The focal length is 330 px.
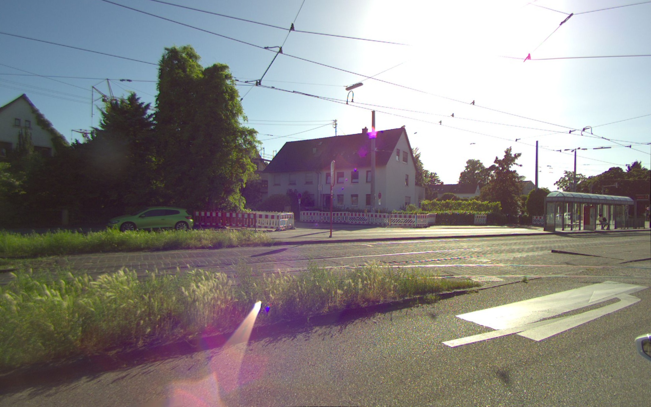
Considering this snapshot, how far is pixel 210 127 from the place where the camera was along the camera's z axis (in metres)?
21.6

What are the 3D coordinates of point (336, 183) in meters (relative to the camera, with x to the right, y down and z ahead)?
(1.14, -2.75, 42.28)

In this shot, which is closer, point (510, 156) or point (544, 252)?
point (544, 252)

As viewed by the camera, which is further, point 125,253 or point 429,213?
point 429,213

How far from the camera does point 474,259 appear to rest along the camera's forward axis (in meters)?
9.55

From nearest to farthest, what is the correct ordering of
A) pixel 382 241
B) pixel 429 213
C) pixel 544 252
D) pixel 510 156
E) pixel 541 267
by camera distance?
pixel 541 267, pixel 544 252, pixel 382 241, pixel 429 213, pixel 510 156

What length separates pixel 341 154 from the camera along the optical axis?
43.1 m

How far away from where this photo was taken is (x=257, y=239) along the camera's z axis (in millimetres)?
12797

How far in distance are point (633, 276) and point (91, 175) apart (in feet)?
77.1

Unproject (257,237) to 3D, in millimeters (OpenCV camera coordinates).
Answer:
(-2766, 1212, 13168)

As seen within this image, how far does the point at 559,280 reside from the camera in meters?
6.89

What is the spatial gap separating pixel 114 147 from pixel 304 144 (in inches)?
1213

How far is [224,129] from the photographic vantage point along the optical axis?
73.6 feet

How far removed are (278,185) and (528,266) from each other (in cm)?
4177

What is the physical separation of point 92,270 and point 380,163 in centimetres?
3424

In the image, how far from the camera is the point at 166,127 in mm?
23170

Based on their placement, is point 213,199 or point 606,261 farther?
point 213,199

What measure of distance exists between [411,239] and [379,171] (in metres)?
24.9

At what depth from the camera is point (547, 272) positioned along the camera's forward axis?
787 cm

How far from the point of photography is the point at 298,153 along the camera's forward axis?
48.5 metres

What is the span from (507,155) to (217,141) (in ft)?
134

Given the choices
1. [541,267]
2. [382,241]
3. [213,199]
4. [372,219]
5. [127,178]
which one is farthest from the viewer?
[372,219]

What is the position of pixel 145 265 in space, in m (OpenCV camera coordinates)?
(-4.25, 1.33, 7.77)
